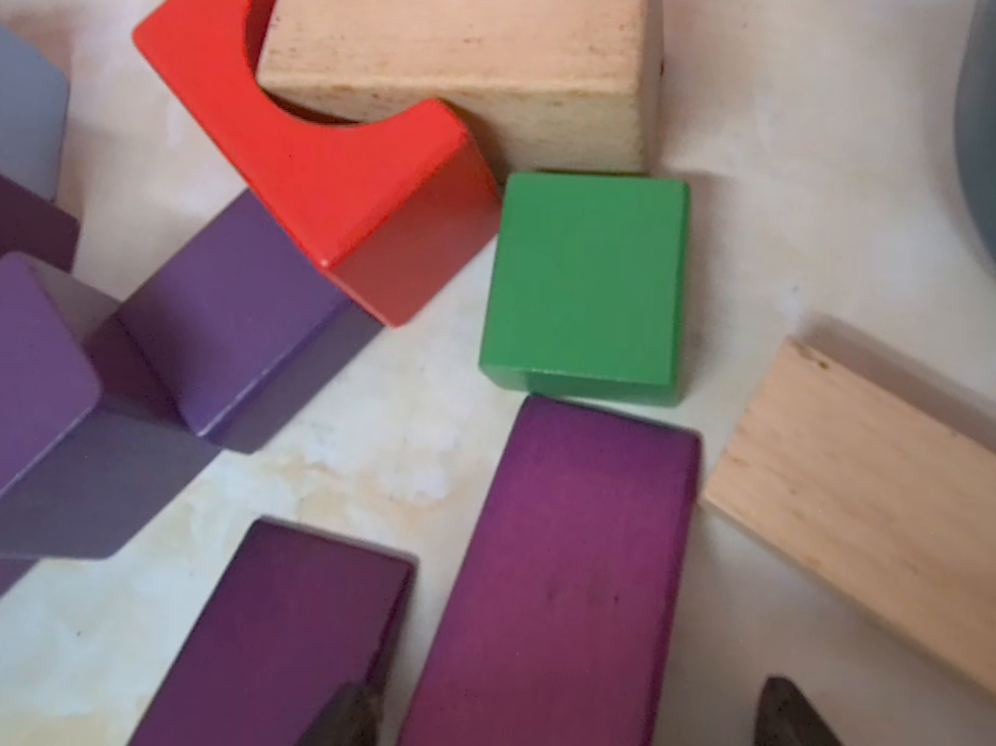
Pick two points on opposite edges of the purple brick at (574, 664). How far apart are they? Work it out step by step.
True size ≈ 2.9 cm
Endpoints: (438, 632), (659, 684)
Size in the image = √((659 − 438)² + (684 − 632)²) = 227 px
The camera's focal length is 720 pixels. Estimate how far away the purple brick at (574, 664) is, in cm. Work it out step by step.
Distance = focal length × true size / size in the image = 720 × 2.9 / 227 = 9.2 cm
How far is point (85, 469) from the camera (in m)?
0.103
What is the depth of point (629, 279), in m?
0.106
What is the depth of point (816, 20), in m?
0.132
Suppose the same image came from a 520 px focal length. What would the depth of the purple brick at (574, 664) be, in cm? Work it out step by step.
Distance = focal length × true size / size in the image = 520 × 2.9 / 227 = 6.6 cm
